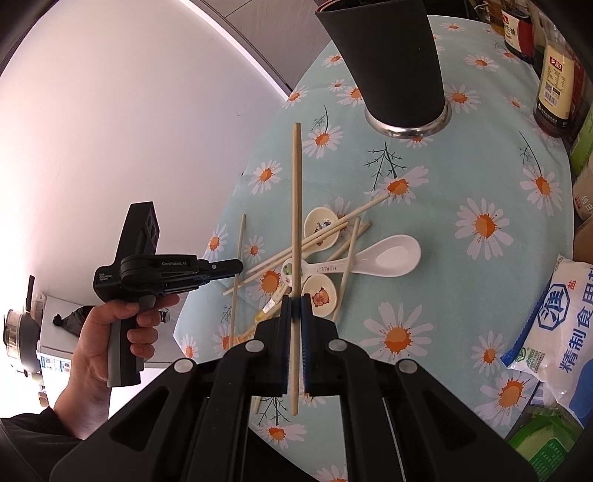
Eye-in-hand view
depth at point <326, 130> (m) ... 0.291
distance from camera to point <355, 212> (m) ... 0.212
depth to point <380, 400> (m) ... 0.051
